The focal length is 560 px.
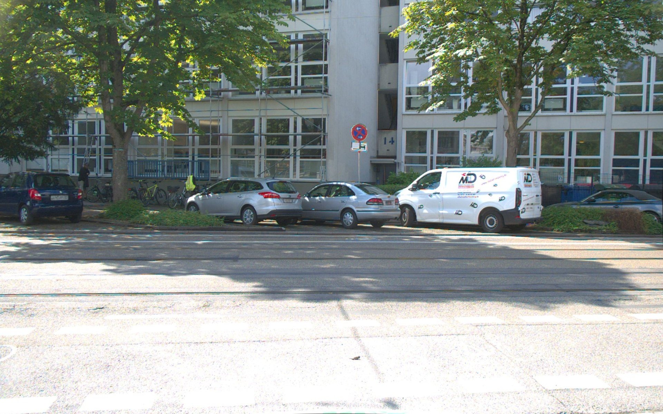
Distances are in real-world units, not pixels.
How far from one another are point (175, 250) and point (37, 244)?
3.40m

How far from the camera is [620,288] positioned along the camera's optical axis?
8.11 metres

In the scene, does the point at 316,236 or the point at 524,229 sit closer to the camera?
the point at 316,236

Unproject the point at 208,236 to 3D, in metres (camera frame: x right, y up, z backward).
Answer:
(-3.40, -0.82, -14.71)

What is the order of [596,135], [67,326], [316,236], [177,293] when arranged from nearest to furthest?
[67,326] < [177,293] < [316,236] < [596,135]

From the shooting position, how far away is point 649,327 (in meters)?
6.04

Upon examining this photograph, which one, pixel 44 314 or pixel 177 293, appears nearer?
pixel 44 314

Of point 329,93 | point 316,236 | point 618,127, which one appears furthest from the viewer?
point 618,127

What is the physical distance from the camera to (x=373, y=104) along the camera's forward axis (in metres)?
32.0

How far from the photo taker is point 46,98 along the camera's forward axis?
1979cm

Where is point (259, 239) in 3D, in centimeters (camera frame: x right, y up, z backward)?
(-192, -86, -1389)

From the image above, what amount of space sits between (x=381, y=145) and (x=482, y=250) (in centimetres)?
2108

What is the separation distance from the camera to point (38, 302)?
6613 mm

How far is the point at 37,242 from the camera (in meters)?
12.5

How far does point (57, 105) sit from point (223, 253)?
47.5 ft

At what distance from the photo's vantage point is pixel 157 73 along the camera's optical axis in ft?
59.2

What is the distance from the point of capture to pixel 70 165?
30.4 metres

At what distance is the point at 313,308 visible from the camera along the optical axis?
262 inches

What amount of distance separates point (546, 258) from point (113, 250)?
28.2 feet

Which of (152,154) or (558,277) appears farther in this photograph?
(152,154)

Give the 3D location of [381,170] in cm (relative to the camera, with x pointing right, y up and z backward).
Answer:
(262, 186, -3301)

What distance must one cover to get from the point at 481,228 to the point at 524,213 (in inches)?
75.6

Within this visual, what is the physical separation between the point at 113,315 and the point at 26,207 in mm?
11372
